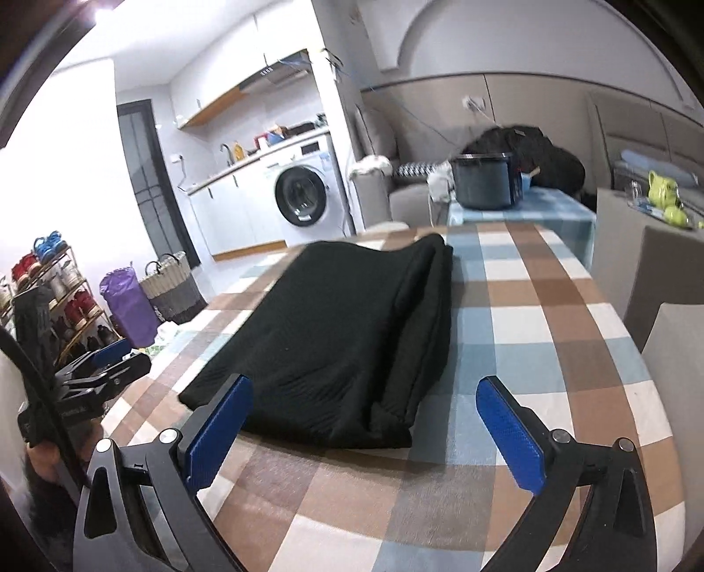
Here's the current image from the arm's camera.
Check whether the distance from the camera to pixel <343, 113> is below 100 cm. no
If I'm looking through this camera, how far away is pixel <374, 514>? ~13.5 cm
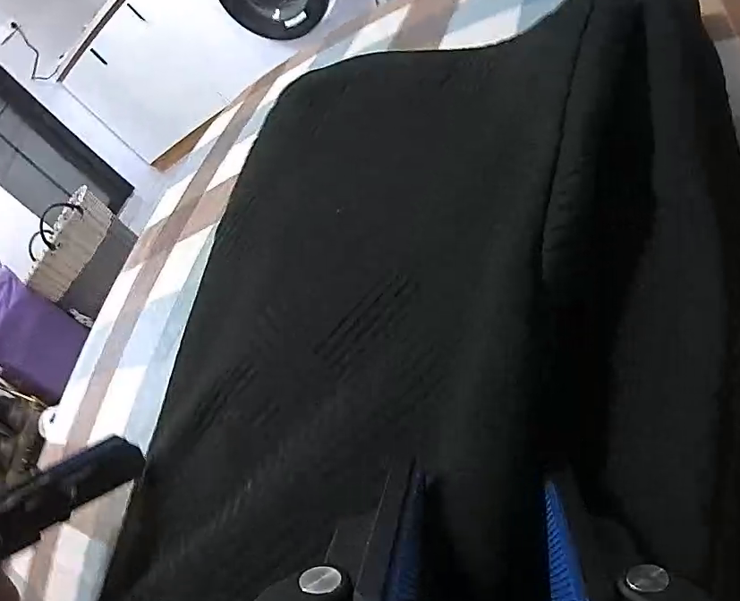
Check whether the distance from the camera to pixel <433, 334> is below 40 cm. yes
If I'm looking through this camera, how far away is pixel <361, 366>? ~21.0 cm
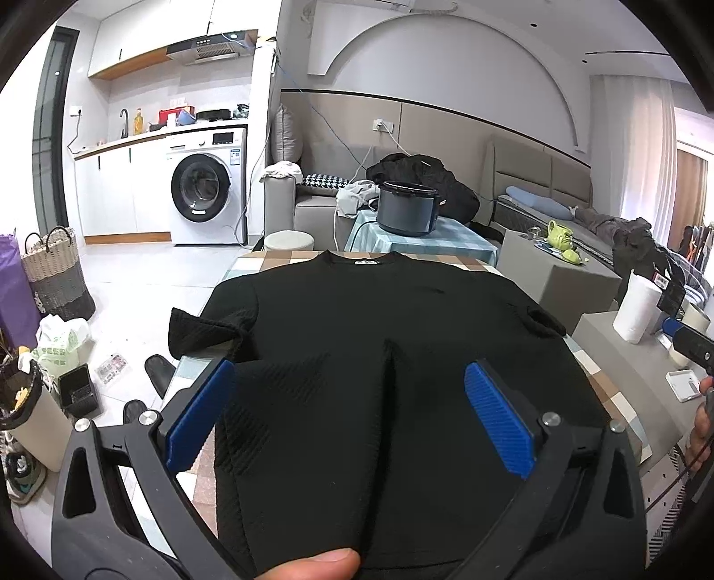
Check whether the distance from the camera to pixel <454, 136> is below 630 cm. yes
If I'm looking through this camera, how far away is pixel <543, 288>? ~80.9 cm
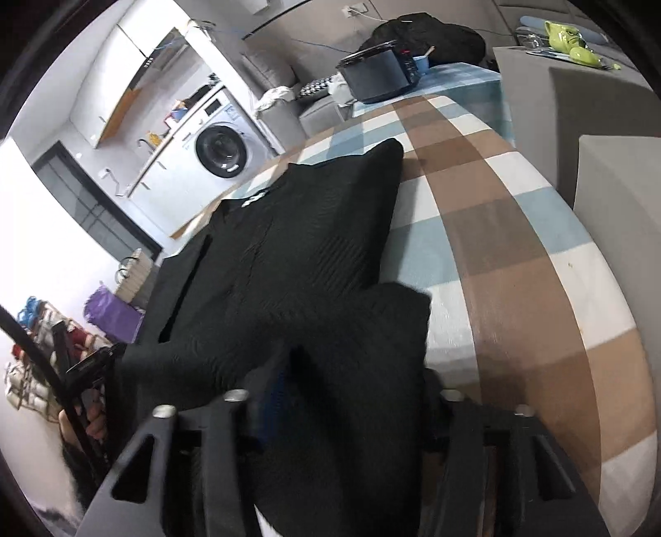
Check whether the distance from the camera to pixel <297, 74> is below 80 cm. no
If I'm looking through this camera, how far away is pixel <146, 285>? ~152.9 cm
